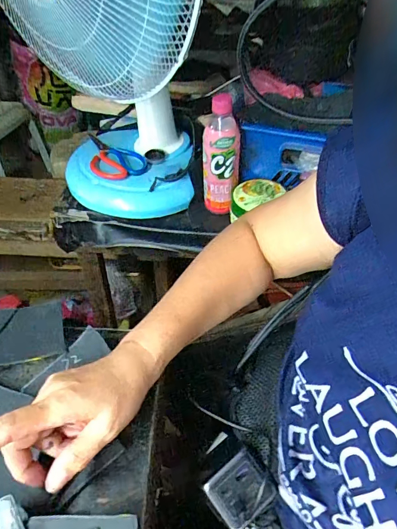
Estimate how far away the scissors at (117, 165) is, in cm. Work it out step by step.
Opposite edges: (88, 135), (148, 163)
Actual size across the line of sight ≈ 13.1 cm
Size in pixels = √((148 - 88)² + (163 - 135)²) = 66 px
Focal length ≈ 360 px
Distance from the camera = focal length × actual size / size in pixels = 360 × 13.1 / 66 = 71.5 cm
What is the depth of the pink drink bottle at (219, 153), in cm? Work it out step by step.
Opposite edges: (221, 92), (221, 214)
Actual size across the line of sight ≈ 20.5 cm
Size in pixels = 214 - 92 = 122 px
Distance from the camera = focal length × actual size / size in pixels = 360 × 20.5 / 122 = 60.5 cm
